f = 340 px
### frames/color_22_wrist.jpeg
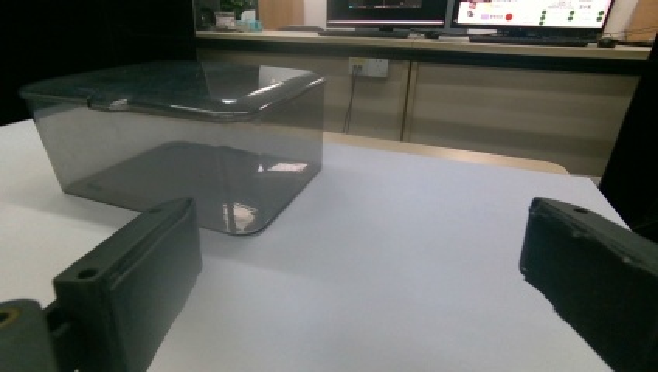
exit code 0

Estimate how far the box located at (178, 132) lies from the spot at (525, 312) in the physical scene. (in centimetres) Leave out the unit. 25.7
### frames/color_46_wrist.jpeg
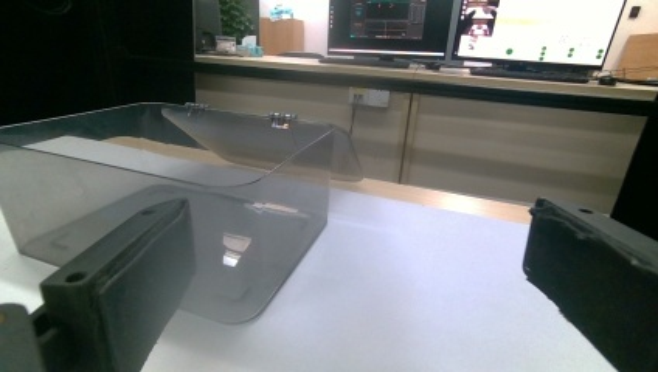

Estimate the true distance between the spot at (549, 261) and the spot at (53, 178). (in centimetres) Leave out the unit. 27.5
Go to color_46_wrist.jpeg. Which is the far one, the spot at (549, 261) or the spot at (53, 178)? spot at (53, 178)
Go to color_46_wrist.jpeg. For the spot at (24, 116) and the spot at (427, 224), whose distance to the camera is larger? spot at (24, 116)
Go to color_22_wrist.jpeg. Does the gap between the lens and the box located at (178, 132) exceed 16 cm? yes
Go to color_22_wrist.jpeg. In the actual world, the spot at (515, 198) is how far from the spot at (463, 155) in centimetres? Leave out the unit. 17.0
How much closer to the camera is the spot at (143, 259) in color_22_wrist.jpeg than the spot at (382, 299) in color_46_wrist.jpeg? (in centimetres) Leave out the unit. 18.1
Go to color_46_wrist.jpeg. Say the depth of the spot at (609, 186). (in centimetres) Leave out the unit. 130.6
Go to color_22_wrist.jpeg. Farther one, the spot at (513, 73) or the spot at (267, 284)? spot at (513, 73)
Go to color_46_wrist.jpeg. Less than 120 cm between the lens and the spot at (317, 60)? no
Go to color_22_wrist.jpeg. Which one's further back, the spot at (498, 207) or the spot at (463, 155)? spot at (463, 155)
